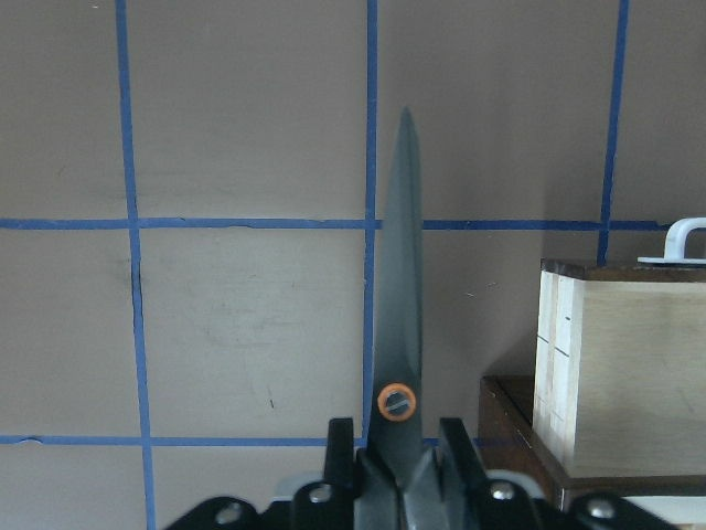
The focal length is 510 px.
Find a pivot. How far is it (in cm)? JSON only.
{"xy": [398, 400], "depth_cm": 14.1}
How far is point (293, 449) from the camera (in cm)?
56.1
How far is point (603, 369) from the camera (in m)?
0.399
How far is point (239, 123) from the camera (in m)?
0.507
